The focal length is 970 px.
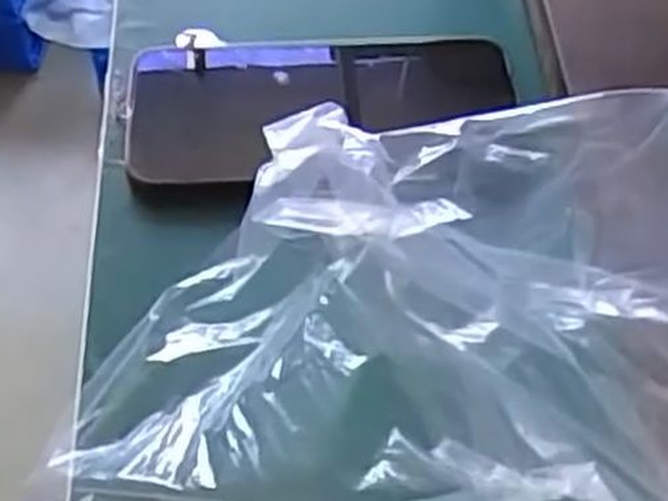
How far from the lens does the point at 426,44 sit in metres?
0.430

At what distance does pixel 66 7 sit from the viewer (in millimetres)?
1368

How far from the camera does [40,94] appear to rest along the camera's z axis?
1.436 meters

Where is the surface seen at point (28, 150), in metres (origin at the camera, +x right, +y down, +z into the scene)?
(-0.453, -0.149, 1.396)

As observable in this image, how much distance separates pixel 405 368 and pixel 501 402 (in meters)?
0.028

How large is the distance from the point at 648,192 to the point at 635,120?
0.022 meters

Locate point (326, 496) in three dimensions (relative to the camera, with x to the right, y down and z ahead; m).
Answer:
(-0.003, 0.067, 0.264)

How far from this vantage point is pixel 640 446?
0.252 m

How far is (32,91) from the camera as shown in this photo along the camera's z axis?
1438 mm

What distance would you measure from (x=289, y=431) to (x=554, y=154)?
0.348ft

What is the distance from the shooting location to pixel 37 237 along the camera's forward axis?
1316 mm

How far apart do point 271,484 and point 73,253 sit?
3.527ft

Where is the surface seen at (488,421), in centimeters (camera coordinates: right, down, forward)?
(4.1, 4.6, 26.5)

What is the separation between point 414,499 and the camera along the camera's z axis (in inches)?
10.31

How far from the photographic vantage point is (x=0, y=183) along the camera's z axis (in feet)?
4.499

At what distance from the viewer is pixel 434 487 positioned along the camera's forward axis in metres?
0.258
